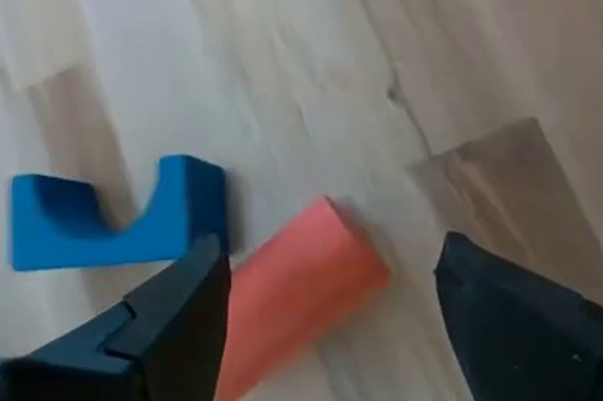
Question: which way to nudge the arm for the blue arch block near (61, 237), left or right
Tell me briefly.
Answer: That's left.

Question: How far to go forward till I'm level with the blue arch block near (61, 237)? Tell me briefly.
Answer: About 1.3 in, forward only.

